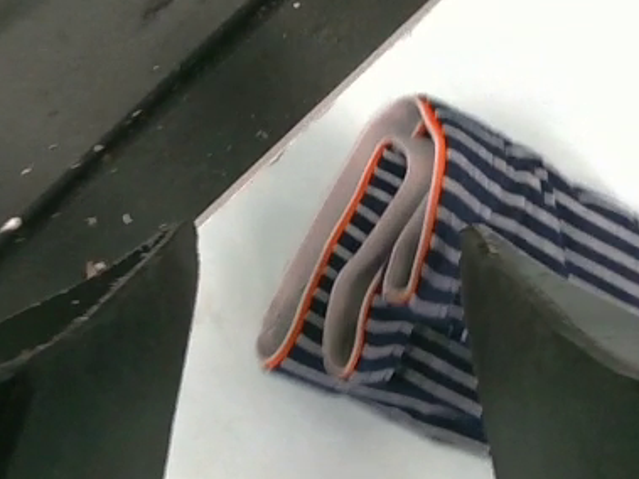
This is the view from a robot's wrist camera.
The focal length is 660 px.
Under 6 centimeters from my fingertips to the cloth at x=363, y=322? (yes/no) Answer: Yes
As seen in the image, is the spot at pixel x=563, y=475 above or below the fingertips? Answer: Below
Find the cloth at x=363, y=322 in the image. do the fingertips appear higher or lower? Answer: Higher
